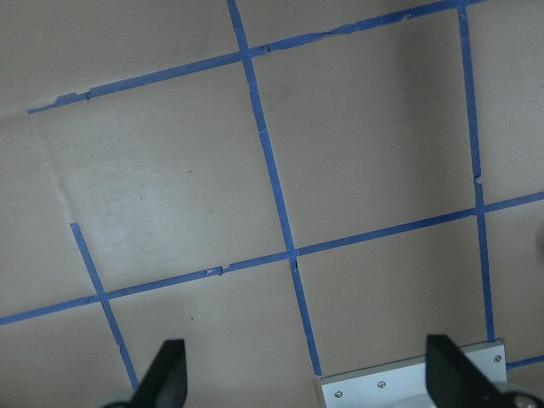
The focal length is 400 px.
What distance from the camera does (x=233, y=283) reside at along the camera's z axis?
504mm

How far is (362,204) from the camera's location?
0.481 meters

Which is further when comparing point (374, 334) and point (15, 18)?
point (374, 334)

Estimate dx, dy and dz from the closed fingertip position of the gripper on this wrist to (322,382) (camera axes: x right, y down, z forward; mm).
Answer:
(55, 187, 383)

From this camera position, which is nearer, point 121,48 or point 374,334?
point 121,48

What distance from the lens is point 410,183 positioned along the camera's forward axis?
0.475 m

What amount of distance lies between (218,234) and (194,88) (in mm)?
173

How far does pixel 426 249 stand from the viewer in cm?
50.0

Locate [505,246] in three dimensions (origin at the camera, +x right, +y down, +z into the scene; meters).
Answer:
(0.295, 0.055, 0.502)

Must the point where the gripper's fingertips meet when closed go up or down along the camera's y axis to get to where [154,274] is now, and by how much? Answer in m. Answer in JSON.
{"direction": "down", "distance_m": 0.031}

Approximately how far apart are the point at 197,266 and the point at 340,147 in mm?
228

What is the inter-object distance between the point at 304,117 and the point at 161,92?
16.3 centimetres

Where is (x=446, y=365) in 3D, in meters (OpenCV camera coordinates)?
(0.055, 0.052, 0.126)

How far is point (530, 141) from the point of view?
18.34 inches

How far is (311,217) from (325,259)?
6.0 centimetres

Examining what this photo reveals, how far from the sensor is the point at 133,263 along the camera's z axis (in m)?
0.493

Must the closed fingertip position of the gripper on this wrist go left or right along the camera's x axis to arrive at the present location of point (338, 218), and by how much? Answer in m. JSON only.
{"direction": "right", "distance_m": 0.068}

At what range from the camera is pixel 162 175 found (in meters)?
0.464

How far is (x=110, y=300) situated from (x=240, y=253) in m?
0.179

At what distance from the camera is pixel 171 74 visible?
0.434 meters

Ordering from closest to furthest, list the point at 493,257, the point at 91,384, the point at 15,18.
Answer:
the point at 15,18 < the point at 493,257 < the point at 91,384

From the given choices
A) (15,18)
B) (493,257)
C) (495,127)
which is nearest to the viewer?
(15,18)

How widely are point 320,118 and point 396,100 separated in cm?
8.8

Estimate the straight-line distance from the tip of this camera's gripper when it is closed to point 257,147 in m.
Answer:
0.324

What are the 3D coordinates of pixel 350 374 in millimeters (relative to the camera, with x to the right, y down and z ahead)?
(106, 235, 544)

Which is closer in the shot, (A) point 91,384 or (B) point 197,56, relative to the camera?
(B) point 197,56

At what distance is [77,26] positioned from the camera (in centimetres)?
41.8
